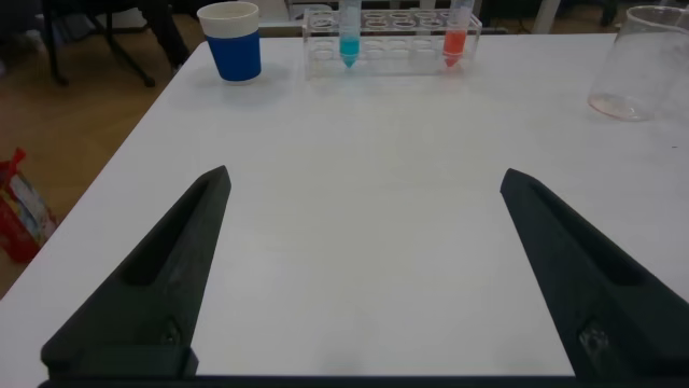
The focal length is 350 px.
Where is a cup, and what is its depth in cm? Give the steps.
Position in the image: (228, 19)
Opposite edges: (208, 43), (258, 41)
Span in the image = √((258 - 208)² + (43 - 41)²) = 50 px
Physical span ≈ 6.5 cm
Distance = focal length × physical span / span in the image = 350 × 6.5 / 50 = 45.5 cm
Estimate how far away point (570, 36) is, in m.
0.614
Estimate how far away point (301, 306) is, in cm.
24.8
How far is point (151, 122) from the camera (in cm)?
42.6
